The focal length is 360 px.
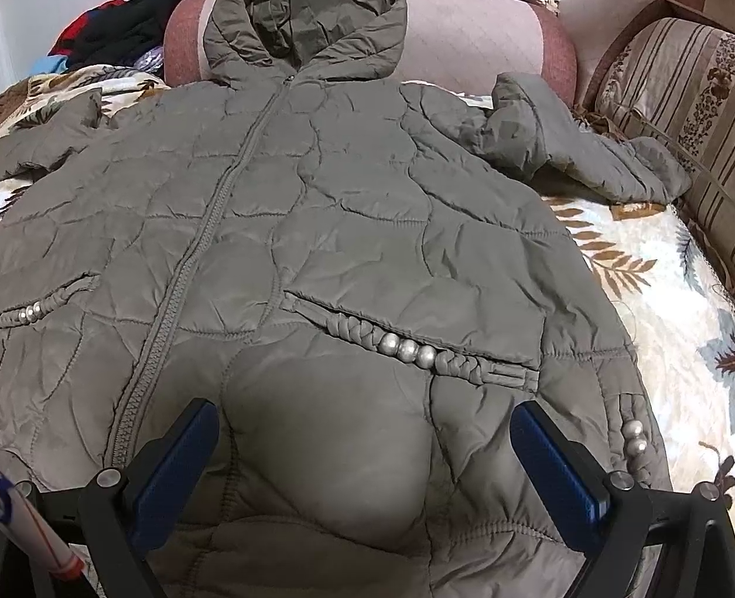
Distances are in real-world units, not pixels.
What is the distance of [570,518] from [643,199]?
1.557ft

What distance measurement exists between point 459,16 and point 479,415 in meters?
0.659

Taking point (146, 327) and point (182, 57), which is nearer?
point (146, 327)

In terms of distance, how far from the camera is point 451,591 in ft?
0.358

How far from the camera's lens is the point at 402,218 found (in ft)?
0.823

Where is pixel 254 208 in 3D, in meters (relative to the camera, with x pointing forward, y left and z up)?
(0.251, 0.083, 0.067)

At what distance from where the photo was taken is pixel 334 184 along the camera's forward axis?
0.899 feet

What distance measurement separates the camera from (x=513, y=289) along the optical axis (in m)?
0.206

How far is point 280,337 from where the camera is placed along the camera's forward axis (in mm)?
179

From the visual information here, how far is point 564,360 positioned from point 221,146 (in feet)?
1.126

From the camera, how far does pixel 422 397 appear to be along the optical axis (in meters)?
0.165

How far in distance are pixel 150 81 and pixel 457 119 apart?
585 millimetres

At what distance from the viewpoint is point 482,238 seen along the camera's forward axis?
23.6 cm

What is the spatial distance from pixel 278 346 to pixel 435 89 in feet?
1.389

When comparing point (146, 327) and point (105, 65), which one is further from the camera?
point (105, 65)

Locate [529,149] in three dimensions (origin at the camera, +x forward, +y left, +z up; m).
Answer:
(0.291, -0.151, 0.139)

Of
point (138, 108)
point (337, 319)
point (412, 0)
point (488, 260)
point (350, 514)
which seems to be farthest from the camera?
point (412, 0)

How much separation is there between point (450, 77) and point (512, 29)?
0.561 feet

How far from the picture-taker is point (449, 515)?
0.130 m

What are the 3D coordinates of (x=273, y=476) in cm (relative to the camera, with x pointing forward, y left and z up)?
(13.1, 3.8, -7.2)

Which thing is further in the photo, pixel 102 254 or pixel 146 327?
pixel 102 254

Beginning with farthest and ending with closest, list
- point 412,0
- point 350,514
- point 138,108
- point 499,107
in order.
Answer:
point 412,0
point 138,108
point 499,107
point 350,514

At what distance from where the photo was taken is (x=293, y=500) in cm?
12.6
